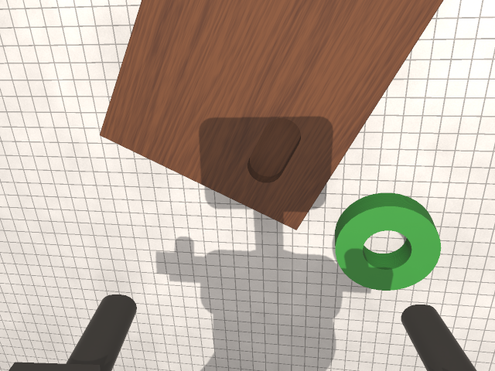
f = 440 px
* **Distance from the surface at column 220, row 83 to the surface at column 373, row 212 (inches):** 5.1
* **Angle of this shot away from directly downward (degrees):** 28
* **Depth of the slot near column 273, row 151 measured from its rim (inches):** 0.4
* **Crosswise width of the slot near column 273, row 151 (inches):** 0.9
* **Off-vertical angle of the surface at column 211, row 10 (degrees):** 90
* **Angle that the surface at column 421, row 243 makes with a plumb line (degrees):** 90
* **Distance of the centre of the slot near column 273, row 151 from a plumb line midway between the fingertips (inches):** 0.5
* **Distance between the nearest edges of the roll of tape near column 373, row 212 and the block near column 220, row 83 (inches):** 1.0
